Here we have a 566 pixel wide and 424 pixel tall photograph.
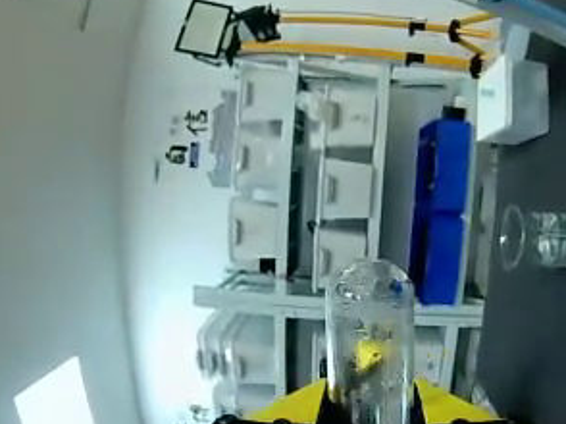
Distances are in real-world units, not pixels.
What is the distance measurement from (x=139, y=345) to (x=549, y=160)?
2873 mm

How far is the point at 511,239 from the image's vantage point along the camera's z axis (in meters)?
0.373

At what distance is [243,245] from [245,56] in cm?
87.4

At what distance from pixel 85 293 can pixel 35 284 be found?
0.480m

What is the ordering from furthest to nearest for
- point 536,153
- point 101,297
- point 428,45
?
point 101,297 → point 428,45 → point 536,153

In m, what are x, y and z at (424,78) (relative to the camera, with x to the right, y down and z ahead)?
(0.764, -0.767, 2.103)

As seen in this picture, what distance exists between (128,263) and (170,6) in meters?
1.763

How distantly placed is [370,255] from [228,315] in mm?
911

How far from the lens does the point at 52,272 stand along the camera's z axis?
202.7 centimetres

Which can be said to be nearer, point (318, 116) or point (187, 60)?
point (318, 116)

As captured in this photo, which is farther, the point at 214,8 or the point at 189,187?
the point at 189,187

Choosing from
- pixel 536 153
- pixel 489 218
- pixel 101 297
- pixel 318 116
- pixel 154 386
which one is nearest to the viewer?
pixel 536 153

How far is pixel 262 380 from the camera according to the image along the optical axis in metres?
1.989

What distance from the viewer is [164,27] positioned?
2.522m

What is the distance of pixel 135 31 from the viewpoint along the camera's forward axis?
8.402 ft

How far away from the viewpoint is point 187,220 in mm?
2554

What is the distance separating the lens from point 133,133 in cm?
260.4

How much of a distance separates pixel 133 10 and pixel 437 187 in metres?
2.333

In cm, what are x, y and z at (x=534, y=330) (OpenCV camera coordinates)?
(32.2, 15.5, 44.0)

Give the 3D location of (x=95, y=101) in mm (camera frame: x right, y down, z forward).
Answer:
(-1200, -684, 2289)

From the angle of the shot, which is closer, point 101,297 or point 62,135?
point 62,135

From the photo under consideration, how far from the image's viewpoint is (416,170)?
2.225 metres

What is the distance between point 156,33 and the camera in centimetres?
253.7
